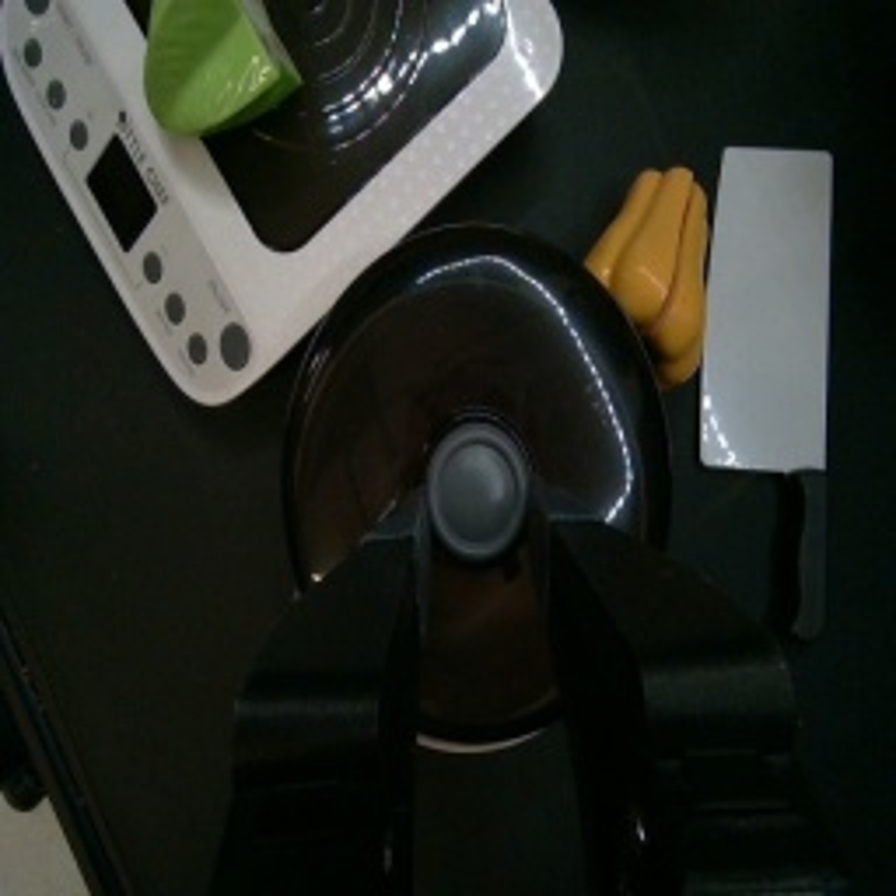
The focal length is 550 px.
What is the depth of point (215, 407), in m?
0.247
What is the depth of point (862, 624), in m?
0.232
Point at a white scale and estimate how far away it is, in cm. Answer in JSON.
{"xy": [281, 159], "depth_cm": 21.6}
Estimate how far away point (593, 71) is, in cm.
24.2
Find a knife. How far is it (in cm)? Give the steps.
Position in the image: (768, 299)
Endpoints: (701, 391), (823, 394)
Size in pixels = √((823 - 701)² + (394 - 391)²) = 122 px
True size ≈ 5.3 cm
Depth = focal length · true size / size in pixels = 550 · 5.3 / 122 = 23.9 cm
